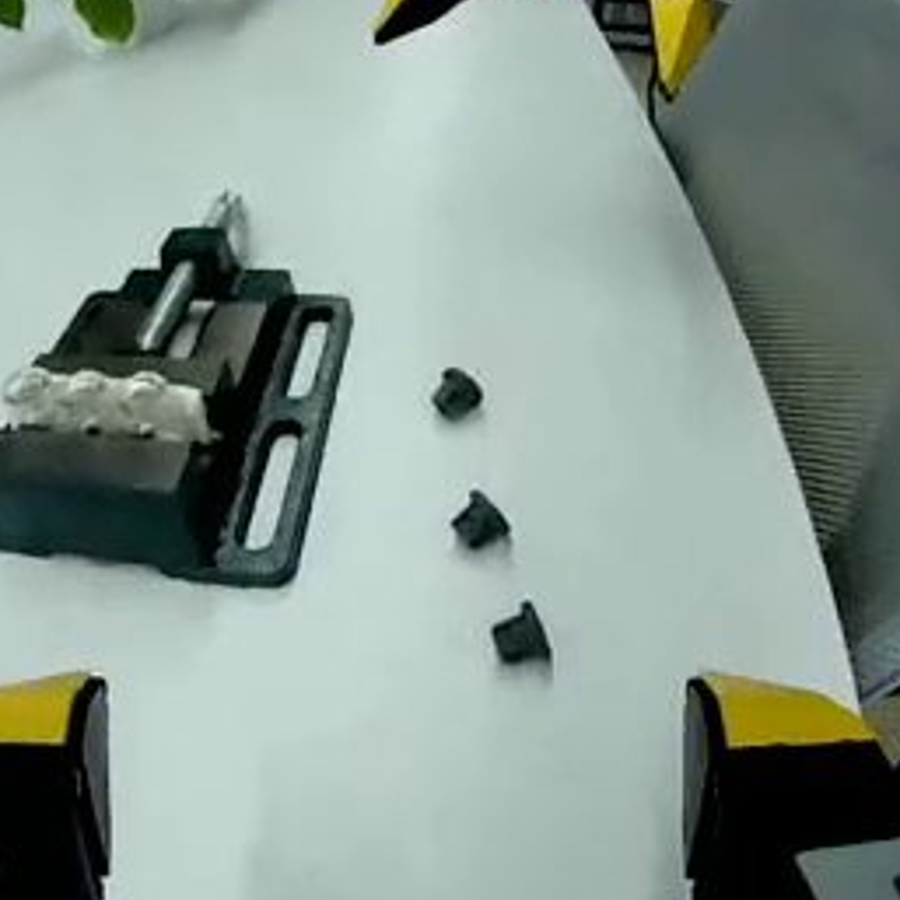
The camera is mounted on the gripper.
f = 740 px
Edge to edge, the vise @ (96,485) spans 11.3 centimetres.
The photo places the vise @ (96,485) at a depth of 21.7 centimetres.
